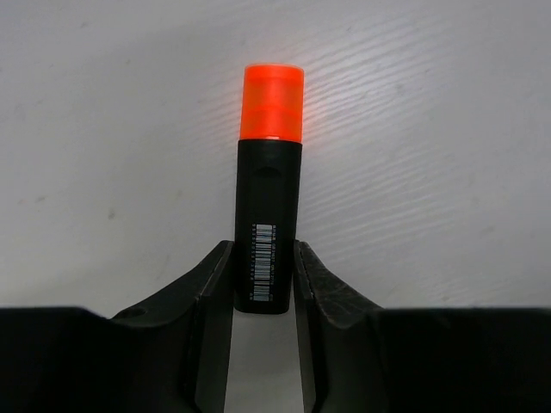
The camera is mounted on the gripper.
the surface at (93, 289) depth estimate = 15.5 centimeters
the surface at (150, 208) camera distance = 15.5 centimeters
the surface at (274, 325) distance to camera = 15.2 centimeters
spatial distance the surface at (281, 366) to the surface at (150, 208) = 9.4 centimeters
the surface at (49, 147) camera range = 15.7 centimeters
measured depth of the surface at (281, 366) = 15.2 centimeters
